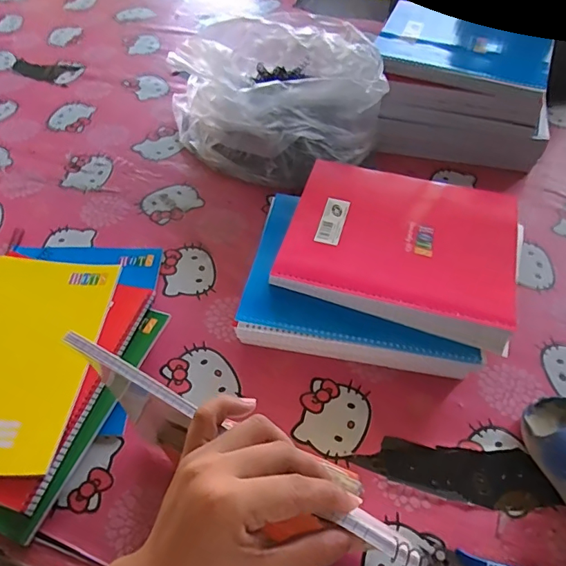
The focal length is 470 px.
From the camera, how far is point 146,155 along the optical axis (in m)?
0.76

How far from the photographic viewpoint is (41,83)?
0.87 m

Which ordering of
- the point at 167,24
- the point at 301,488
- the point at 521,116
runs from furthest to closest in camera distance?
the point at 167,24
the point at 521,116
the point at 301,488

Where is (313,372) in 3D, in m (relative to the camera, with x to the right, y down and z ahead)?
(0.034, 0.099, 0.524)

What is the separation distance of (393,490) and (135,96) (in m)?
0.75

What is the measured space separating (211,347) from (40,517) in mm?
229

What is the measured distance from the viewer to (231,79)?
0.67m

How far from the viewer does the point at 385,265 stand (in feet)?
1.70

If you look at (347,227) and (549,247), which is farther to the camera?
(549,247)

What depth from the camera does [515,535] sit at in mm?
426

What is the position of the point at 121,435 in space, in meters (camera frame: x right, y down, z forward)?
(-0.165, 0.156, 0.483)

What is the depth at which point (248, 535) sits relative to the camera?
220mm

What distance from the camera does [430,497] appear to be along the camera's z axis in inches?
17.55

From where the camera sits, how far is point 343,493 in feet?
0.81

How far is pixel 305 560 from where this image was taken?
0.24 m

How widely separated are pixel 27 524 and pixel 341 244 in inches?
15.89

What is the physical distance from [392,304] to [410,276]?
44 millimetres

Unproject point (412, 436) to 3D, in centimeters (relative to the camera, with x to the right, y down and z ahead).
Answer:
(13.3, 15.7, 48.1)

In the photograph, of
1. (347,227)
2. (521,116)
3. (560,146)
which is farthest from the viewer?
(560,146)

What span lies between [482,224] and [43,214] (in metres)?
0.58

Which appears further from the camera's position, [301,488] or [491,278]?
[491,278]

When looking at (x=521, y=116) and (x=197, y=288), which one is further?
(x=521, y=116)

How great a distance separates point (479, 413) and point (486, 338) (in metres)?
0.09
